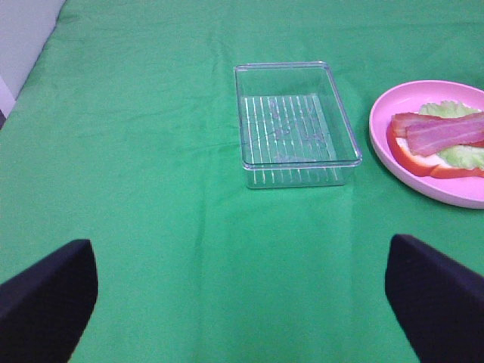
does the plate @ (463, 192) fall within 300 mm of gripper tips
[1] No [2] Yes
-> 1
